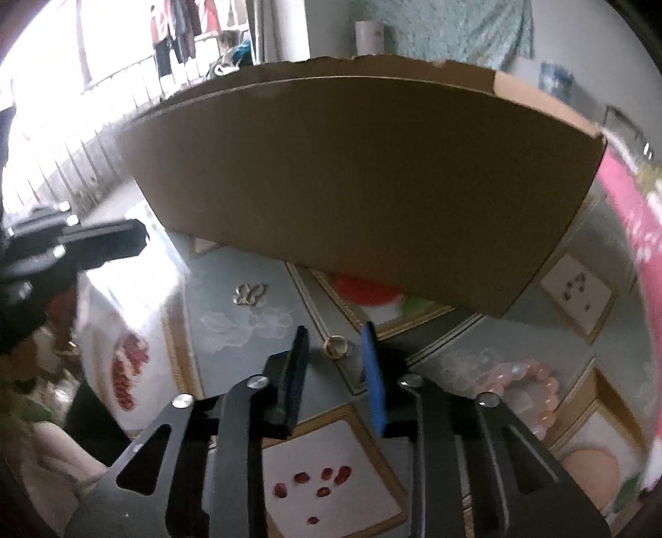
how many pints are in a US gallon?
8 pints
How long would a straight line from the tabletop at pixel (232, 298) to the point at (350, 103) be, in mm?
about 130 millimeters
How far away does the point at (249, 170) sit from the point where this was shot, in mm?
about 109 millimeters
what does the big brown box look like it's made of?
It looks like it's made of cardboard.
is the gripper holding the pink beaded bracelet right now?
No, it's lying on the table.
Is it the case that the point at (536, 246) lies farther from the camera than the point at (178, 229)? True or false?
false
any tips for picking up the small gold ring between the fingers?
Close the fingertips slowly and grip it lightly by its outer edges so it doesn't slip or bend.
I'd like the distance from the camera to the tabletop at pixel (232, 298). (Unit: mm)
about 151 millimeters
